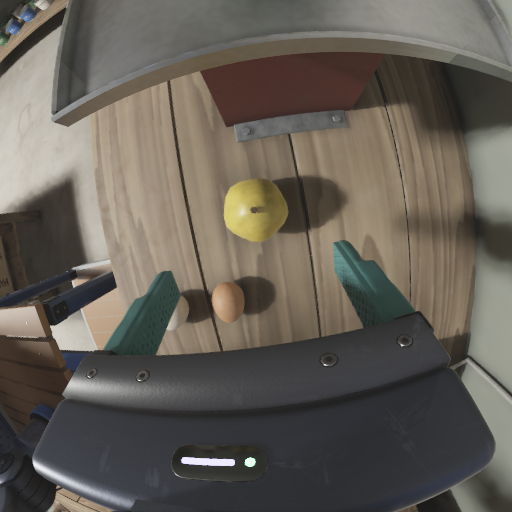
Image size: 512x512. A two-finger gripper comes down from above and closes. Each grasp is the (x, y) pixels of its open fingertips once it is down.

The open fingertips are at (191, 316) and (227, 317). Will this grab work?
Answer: No

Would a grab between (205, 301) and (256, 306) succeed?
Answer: Yes

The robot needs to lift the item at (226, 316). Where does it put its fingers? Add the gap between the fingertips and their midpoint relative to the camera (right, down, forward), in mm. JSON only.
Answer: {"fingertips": [[209, 299], [252, 297]], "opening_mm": 60, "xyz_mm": [-34, 57, 329]}

